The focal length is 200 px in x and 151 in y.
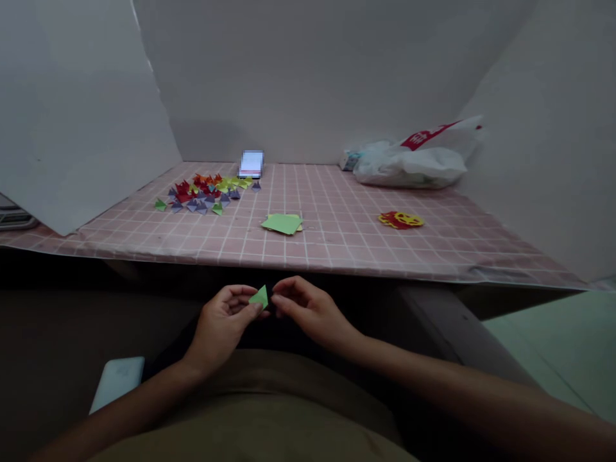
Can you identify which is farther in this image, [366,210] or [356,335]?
[366,210]

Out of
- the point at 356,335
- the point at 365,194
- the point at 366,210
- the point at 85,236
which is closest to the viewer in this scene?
the point at 356,335

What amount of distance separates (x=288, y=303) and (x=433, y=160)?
0.609 m

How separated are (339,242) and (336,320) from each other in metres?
0.210

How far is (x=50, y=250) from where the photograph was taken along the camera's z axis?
27.4cm

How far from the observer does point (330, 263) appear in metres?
0.374

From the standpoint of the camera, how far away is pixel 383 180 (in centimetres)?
65.1

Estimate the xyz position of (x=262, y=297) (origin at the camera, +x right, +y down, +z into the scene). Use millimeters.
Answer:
(-66, 130, 284)

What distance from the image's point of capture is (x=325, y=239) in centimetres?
43.1

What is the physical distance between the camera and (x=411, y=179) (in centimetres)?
68.0

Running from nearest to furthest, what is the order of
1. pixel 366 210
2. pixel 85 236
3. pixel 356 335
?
pixel 356 335 → pixel 85 236 → pixel 366 210

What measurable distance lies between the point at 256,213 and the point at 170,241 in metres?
0.214

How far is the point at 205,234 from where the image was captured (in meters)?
0.376

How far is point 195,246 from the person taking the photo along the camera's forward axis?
1.125 feet

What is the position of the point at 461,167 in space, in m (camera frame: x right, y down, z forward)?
(0.363, -0.206, 0.621)

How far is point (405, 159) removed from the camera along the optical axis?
0.618 m

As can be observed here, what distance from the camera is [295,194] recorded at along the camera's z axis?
586mm

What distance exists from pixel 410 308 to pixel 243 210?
0.408 meters

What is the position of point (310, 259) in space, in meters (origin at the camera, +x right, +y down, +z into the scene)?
(0.002, 0.068, 0.375)

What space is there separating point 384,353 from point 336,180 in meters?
0.611

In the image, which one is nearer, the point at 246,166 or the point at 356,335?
the point at 356,335

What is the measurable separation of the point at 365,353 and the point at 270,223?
31.2cm

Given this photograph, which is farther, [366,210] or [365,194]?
[365,194]
